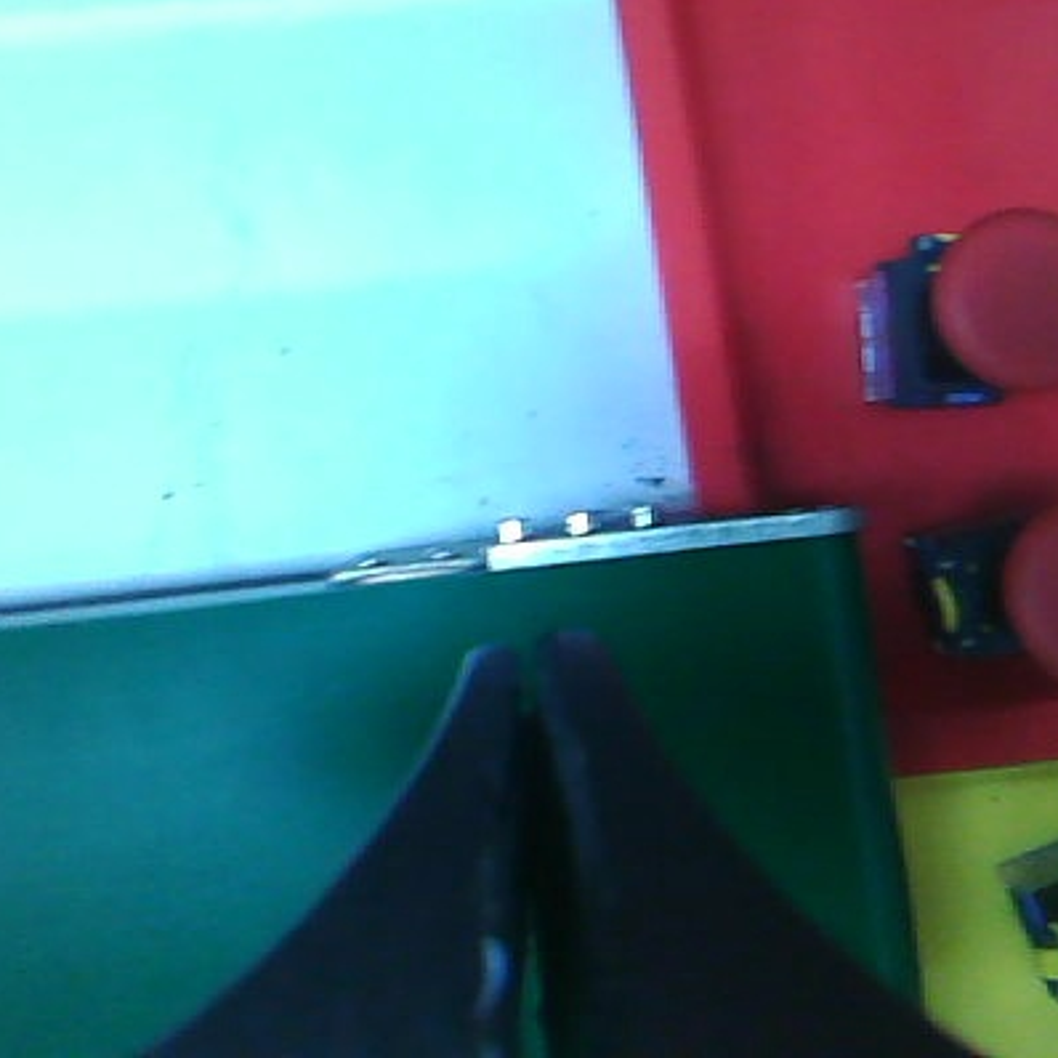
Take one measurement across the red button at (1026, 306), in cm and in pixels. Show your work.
True span ≈ 3.8 cm
Edge pixels: (1026, 208), (1026, 389)
Apparent span = 389 − 208 = 181 px
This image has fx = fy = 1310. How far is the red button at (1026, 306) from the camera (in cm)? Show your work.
Distance = focal length × true span ÷ apparent span = 1310 × 3.8 ÷ 181 = 27.5 cm
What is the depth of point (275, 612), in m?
0.267
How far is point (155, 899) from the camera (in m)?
0.262
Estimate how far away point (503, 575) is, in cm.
26.9
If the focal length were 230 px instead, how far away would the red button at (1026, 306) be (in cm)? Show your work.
Distance = focal length × true span ÷ apparent span = 230 × 3.8 ÷ 181 = 4.8 cm
